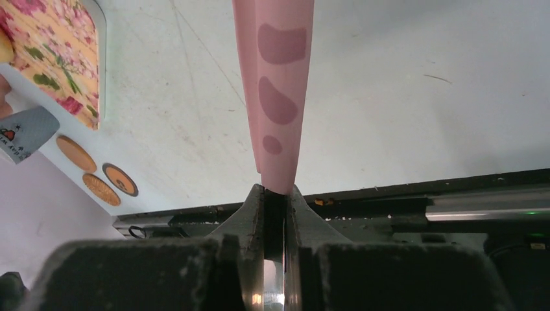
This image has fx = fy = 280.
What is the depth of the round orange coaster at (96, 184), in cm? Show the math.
Actual size ≈ 9.5 cm
Edges: (84, 174), (118, 204)
Apparent size = sqrt((118 - 84)^2 + (204 - 174)^2) = 45 px
Distance = focal length * actual size / apparent size = 280 * 9.5 / 45 = 59.1 cm
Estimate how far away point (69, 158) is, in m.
0.564
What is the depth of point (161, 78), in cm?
27.8
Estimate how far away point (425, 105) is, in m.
0.175
